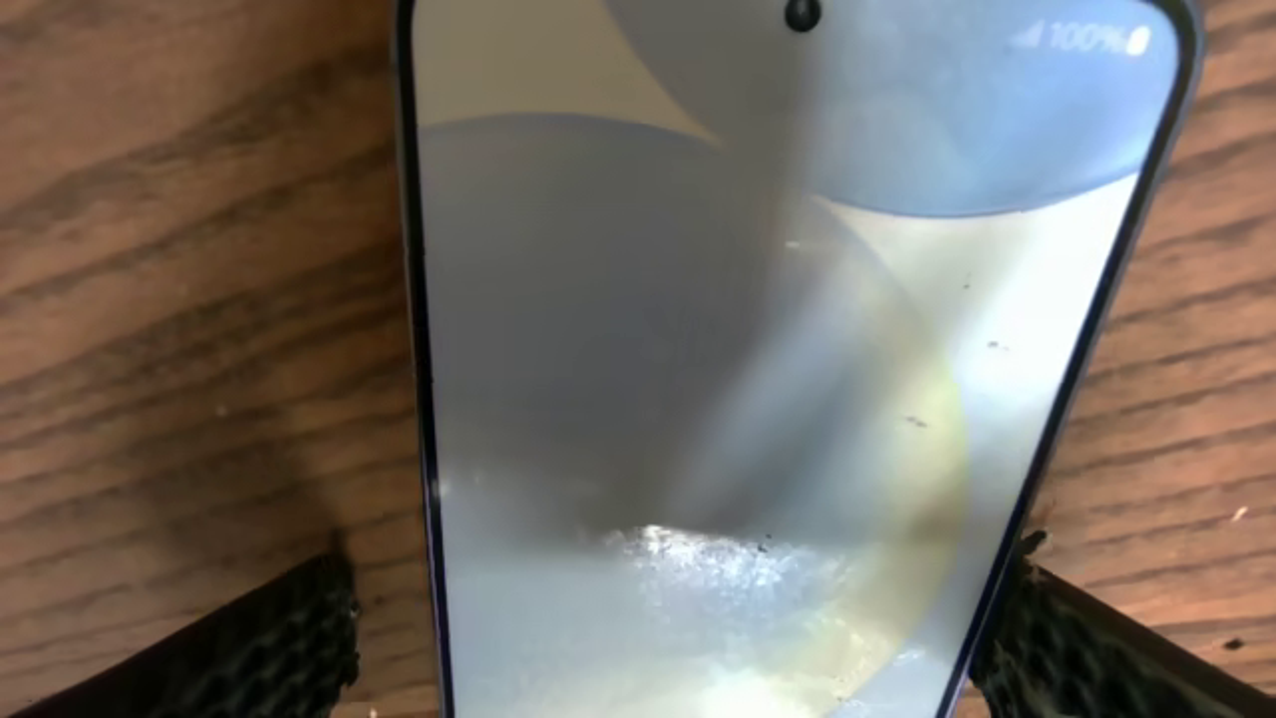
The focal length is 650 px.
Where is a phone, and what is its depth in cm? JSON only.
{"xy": [772, 208], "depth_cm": 6.8}
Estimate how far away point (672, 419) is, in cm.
7.8
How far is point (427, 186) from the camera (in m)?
0.07
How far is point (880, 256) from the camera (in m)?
0.07
